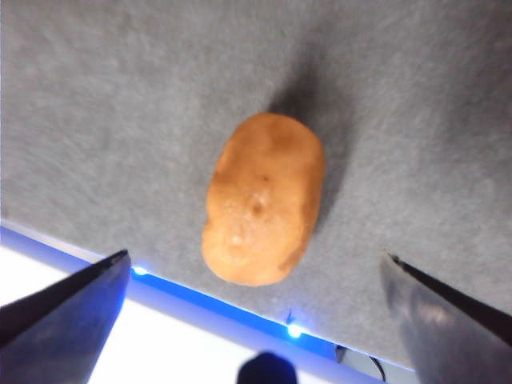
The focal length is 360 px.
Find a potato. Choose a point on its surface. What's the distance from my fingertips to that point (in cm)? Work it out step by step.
Where the fingertips would meet: pixel (265, 277), depth ≈ 12.3 cm
Potato: pixel (264, 201), depth ≈ 15.9 cm
Forward = object depth - fingertip depth = 15.9 - 12.3 = 3.6 cm
Right of the fingertips ≈ 0.0 cm
Down from the fingertips ≈ -2.5 cm
Distance = √(forward² + right² + down²) = √(3.6² + 0.0² + (-2.5)²) = 4.4 cm
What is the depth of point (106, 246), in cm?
25.9
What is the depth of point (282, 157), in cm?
16.8
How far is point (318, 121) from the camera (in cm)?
20.8
